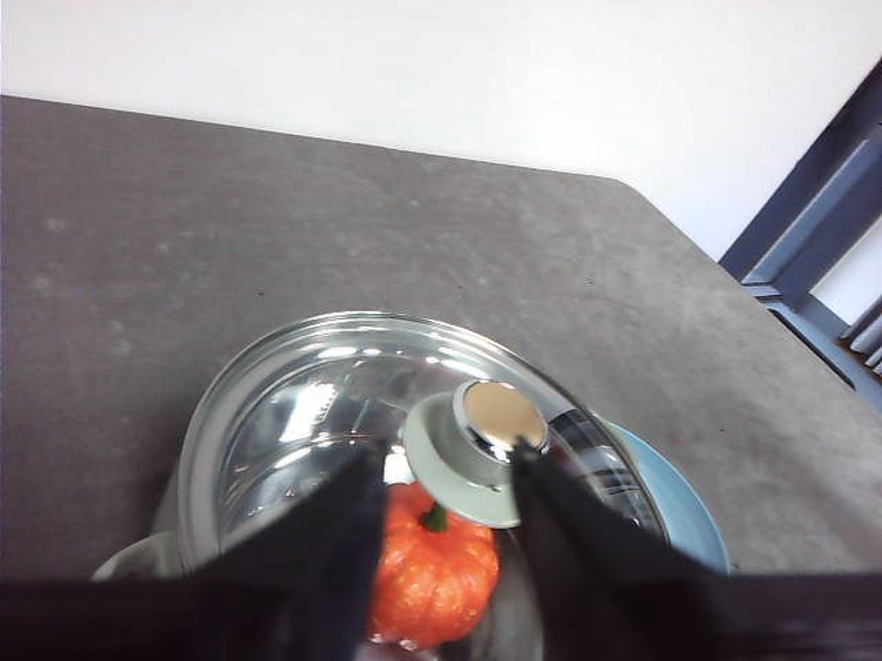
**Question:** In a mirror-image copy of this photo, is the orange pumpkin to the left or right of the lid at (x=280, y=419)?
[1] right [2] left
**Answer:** 2

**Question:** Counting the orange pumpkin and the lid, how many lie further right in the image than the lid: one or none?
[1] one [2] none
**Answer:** 1

